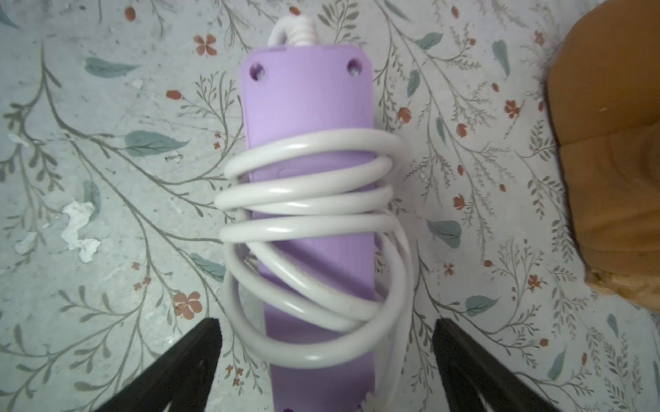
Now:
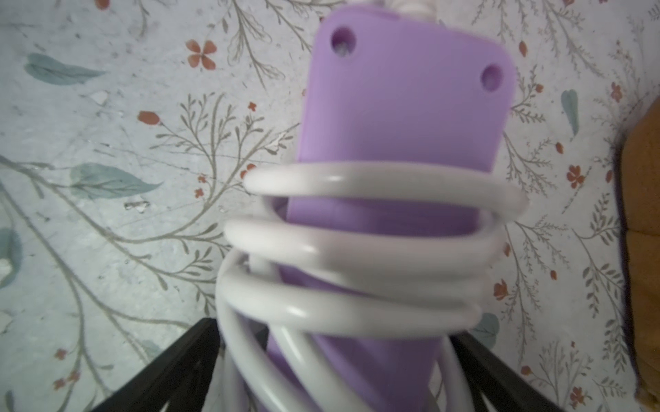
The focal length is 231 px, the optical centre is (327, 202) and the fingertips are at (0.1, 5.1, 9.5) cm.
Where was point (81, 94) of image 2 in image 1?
[125, 83]
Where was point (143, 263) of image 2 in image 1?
[183, 198]
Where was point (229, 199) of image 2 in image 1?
[239, 148]
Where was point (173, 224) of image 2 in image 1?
[201, 169]
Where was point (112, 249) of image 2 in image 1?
[161, 190]
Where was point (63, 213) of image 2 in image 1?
[124, 167]
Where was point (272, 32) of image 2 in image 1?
[254, 22]
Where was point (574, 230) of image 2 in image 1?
[516, 151]
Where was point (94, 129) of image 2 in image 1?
[137, 106]
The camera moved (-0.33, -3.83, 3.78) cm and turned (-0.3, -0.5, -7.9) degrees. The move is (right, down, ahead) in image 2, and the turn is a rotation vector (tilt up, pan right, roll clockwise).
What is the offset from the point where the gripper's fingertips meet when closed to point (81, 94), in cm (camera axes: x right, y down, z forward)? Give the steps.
In image 1: (125, 83)
Lens distortion: small
Corrected for the turn = (125, 83) rotated by (0.3, 0.5, 7.9) degrees = (146, 56)
Parallax in x = 146 - 81 = 65 px
Pixels from centre = 146 - 327 = -181 px
Depth = (focal length * move right - pixels from centre * move ahead) / parallax = (231 * (-0.33) - (-181) * 3.78) / 65 = (-76.23 - (-684.18)) / 65 = 607.95 / 65 = 9.4 cm
Right of the camera: about -10.1 cm
Down from the camera: about -4.1 cm
Offset = (right, down, depth) - fingertips = (-10.1, -4.1, 9.4) - (0.1, 5.1, 9.5) = (-10.2, -9.2, -0.1) cm
Would closing now pinch that exact spot? no
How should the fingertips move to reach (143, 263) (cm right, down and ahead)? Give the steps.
In image 1: (183, 198)
Lens distortion: small
Corrected for the turn = (183, 198) rotated by (0.3, 0.5, 7.9) degrees = (188, 177)
Parallax in y = 177 - 263 = -86 px
Pixels from centre = 177 - 202 = -25 px
Depth = (focal length * move down - pixels from centre * move ahead) / parallax = (231 * (-3.83) - (-25) * 3.78) / (-86) = (-884.73 - (-94.5)) / (-86) = -790.23 / (-86) = 9.2 cm
Right of the camera = (x - centre x) * depth / focal length = (143 - 327) * 9.2 / 231 = -7.3 cm
Down from the camera = (y - centre y) * depth / focal length = (263 - 202) * 9.2 / 231 = 2.4 cm
Offset = (right, down, depth) - fingertips = (-7.3, 2.4, 9.2) - (0.1, 5.1, 9.5) = (-7.4, -2.7, -0.3) cm
Would closing now pinch that exact spot? no
